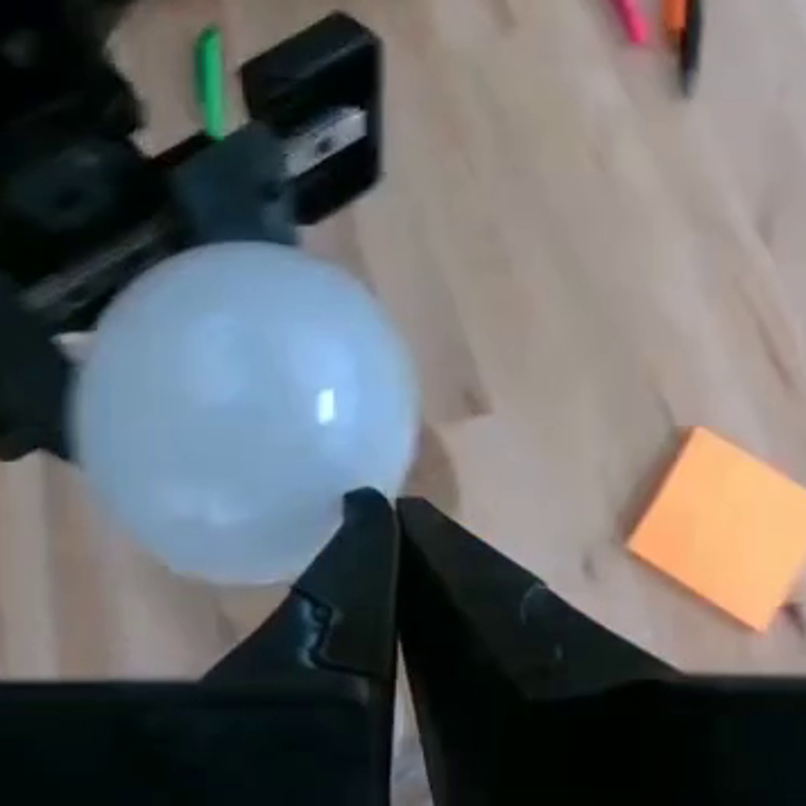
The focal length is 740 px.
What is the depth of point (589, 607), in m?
0.38
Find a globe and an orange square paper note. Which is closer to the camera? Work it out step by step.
Globe: at (243, 410), depth ≈ 12.3 cm
Orange square paper note: at (727, 528), depth ≈ 37.1 cm
Compare the depths: 12.3 < 37.1
Answer: globe
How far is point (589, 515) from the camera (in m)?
0.39
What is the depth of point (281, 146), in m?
0.18
